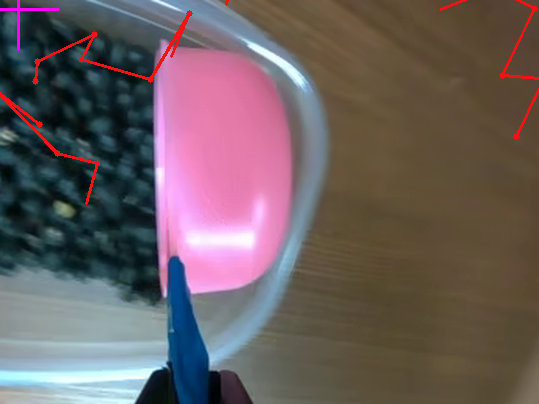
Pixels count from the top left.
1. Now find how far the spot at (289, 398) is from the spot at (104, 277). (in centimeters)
18.5cm
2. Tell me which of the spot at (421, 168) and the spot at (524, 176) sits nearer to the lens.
the spot at (421, 168)
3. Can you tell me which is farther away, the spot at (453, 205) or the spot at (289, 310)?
the spot at (453, 205)
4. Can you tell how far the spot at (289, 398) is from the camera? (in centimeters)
32.5cm
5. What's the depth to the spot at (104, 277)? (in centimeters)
18.7cm
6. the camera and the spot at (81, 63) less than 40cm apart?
yes
